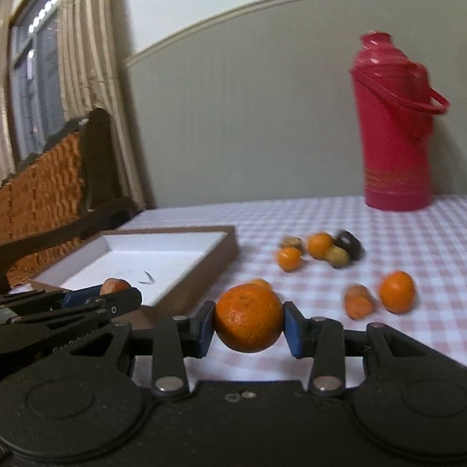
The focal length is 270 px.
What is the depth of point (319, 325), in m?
0.098
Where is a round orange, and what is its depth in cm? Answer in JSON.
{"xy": [248, 316], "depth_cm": 12.1}
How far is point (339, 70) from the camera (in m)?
0.506
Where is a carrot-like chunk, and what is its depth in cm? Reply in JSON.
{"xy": [358, 305], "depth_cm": 21.8}
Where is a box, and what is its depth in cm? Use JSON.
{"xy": [202, 284], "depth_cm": 31.1}
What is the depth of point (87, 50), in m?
0.657
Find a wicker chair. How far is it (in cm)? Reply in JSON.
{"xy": [40, 201], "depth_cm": 86.4}
